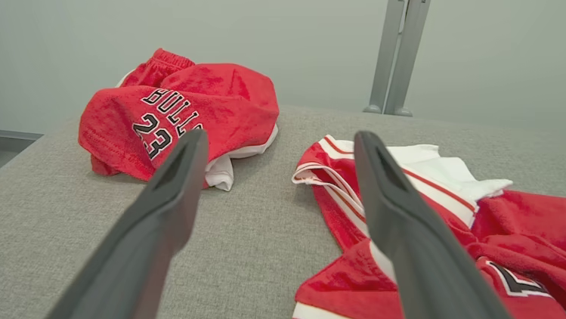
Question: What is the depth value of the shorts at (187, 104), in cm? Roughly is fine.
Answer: Around 32 centimeters.

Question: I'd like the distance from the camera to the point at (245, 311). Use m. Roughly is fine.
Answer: Around 0.24 meters.

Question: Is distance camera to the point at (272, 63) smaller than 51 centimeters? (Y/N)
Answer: N.

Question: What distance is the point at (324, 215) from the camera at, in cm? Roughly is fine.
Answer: About 31 centimeters.

